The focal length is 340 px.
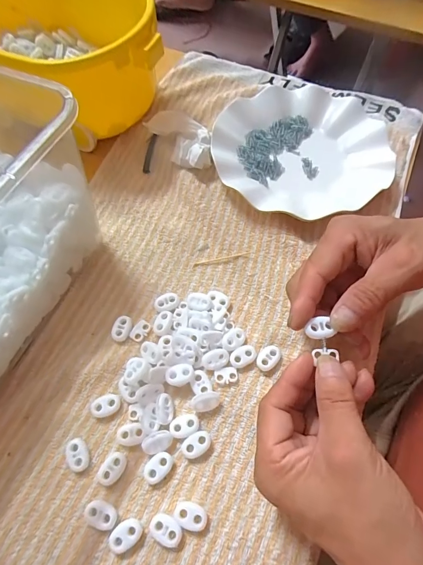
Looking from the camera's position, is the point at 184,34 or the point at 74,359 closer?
the point at 74,359

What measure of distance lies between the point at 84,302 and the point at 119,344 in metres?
0.052

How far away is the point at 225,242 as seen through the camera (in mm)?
329

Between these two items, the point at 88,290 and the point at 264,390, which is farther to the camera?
the point at 88,290

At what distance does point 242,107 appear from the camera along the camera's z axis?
0.387 m

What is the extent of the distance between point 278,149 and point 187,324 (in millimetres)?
225

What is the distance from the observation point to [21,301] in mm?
246

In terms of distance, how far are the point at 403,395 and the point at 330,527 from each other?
0.588 feet

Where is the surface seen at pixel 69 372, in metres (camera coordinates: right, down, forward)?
(-0.116, 0.073, 0.279)

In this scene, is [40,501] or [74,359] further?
[74,359]

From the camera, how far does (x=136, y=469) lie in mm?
251

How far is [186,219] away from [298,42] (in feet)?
3.363

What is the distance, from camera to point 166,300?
301 mm

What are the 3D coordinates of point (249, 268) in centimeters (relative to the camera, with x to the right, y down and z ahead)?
(3.5, -1.3, 31.7)

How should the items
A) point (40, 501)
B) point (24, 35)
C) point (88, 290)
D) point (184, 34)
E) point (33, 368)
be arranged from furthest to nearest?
point (184, 34)
point (24, 35)
point (88, 290)
point (33, 368)
point (40, 501)

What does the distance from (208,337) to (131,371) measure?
6.6 cm

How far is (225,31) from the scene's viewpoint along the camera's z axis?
1.288 m

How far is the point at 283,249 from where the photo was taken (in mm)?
327

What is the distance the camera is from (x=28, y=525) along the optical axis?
9.30 inches

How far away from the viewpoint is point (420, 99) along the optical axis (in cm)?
125.2

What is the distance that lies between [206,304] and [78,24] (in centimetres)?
39.2

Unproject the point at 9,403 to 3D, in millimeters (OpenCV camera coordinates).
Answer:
(-158, 95, 268)

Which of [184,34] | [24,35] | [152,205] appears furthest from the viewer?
[184,34]
